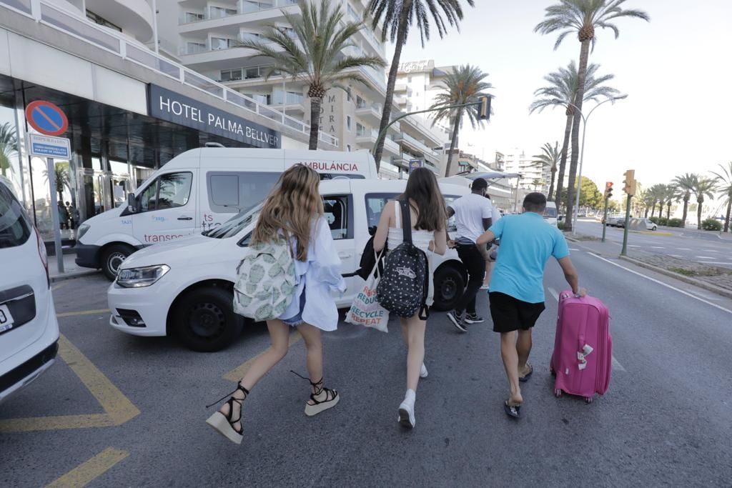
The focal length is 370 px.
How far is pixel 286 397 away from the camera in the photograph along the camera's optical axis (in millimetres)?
3061

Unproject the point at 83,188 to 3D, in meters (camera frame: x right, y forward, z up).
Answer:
(-11.15, 14.69, 2.20)

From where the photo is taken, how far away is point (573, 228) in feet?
86.8

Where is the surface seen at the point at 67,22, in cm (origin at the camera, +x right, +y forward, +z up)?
(-766, 955, 569)

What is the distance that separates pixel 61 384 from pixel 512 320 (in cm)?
384

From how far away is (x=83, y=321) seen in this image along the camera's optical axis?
16.1 ft

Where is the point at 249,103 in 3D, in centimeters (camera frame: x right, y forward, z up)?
(-533, 1709, 646)

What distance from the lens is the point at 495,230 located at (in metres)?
3.02

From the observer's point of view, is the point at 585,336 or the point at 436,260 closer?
the point at 585,336

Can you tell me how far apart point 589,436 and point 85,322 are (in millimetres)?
5737

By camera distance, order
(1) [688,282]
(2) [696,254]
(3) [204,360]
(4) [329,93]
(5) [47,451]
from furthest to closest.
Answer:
(4) [329,93] → (2) [696,254] → (1) [688,282] → (3) [204,360] → (5) [47,451]

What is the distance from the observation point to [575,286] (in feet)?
9.77

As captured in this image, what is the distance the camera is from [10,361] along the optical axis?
215 centimetres

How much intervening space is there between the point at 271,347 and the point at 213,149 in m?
6.00

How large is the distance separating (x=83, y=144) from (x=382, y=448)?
17172 millimetres

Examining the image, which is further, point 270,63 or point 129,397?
point 270,63

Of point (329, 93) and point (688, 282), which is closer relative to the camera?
point (688, 282)

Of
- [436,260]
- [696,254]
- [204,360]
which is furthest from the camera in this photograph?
[696,254]

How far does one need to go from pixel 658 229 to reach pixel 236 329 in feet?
176

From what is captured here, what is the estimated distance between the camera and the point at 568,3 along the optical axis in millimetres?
22344

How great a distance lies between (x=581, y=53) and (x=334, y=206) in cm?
2552

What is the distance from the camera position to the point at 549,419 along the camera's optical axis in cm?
283

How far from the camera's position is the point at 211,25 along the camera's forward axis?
3077cm
